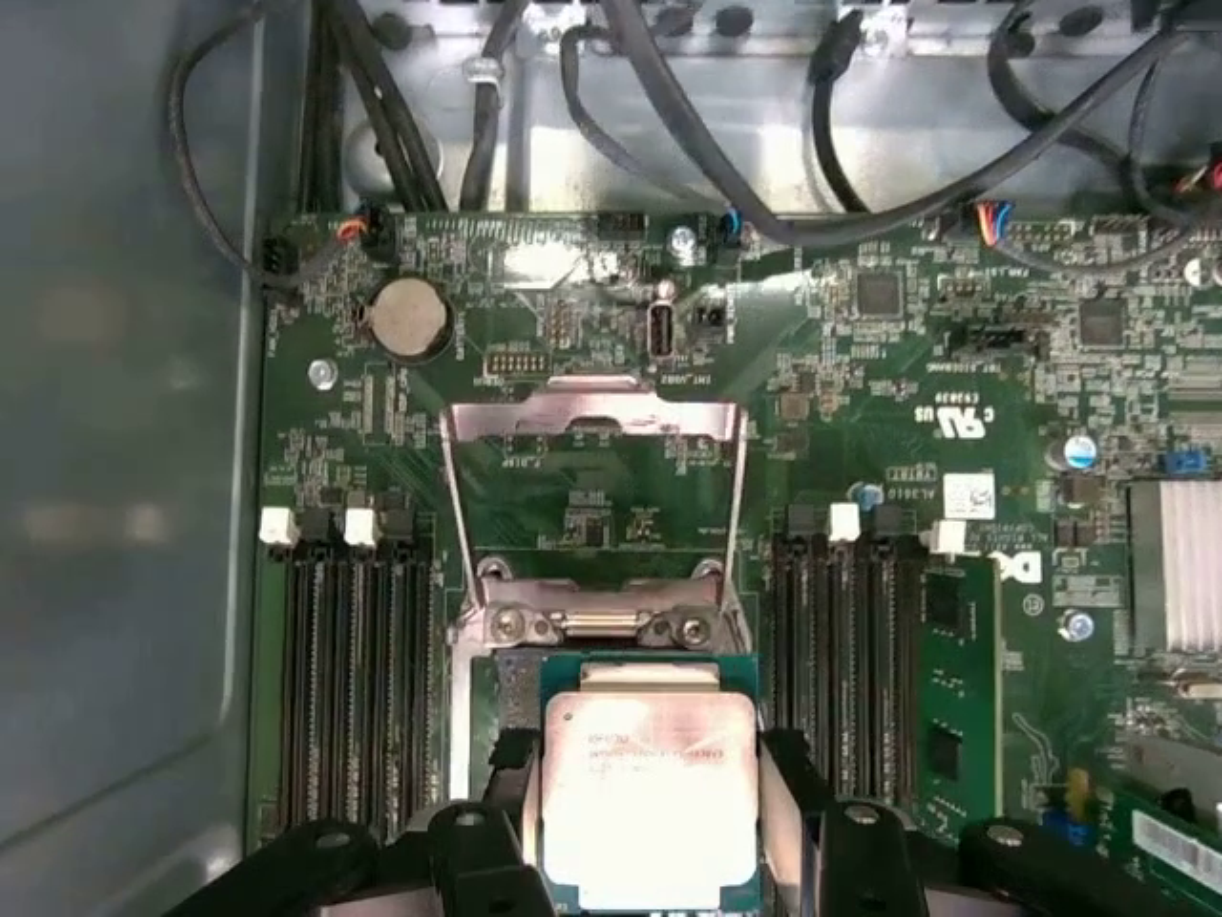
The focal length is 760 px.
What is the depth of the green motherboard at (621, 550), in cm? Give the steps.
Real span: about 21.7 cm
Opposite edges: (264, 537), (1159, 572)
Apparent span = sqrt((1159 - 264)^2 + (572 - 537)^2) = 896 px
Distance = focal length * real span / apparent span = 760 * 21.7 / 896 = 18.4 cm
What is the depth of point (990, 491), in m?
0.194
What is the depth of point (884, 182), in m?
0.214
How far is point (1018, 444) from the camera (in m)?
0.195
